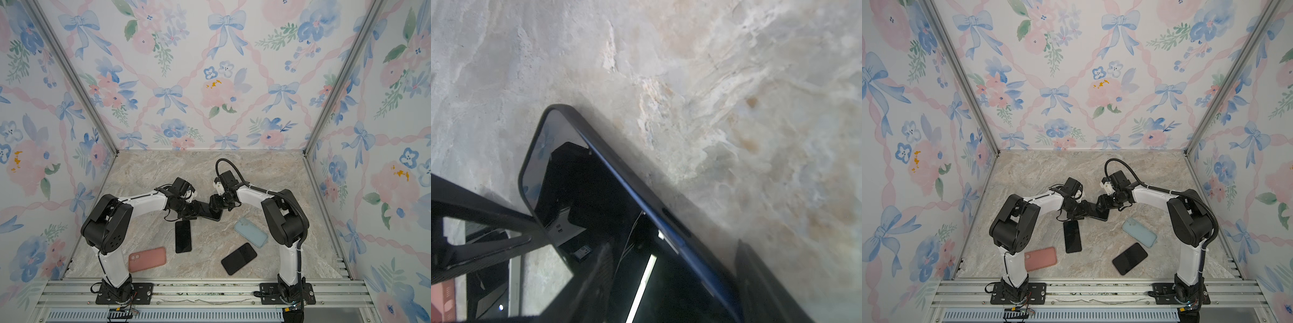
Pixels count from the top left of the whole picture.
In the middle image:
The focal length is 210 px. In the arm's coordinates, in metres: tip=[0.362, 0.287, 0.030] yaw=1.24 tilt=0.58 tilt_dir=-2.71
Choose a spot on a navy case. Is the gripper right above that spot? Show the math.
Navy case: at (636, 195)
Going straight down, the gripper lands at: (676, 247)
Gap right in the image ≈ -0.023 m
Gap up in the image ≈ 0.021 m
Image right, in the arm's axes = (cos(yaw), sin(yaw)) = (cos(1.24), sin(1.24)) = (0.325, 0.946)
Image up, in the arm's axes = (-sin(yaw), cos(yaw)) = (-0.946, 0.325)
Move = gap right × image right + gap up × image up = -0.023 × (0.325, 0.946) + 0.021 × (-0.946, 0.325) = (-0.027, -0.015) m
Target = tip + move = (0.362, 0.287) + (-0.027, -0.015) = (0.335, 0.272) m
Distance to move = √((-0.027)² + (-0.015)²) = 0.031 m
Lined up (within 0.02 m)? 0.031 ≥ 0.02, so no
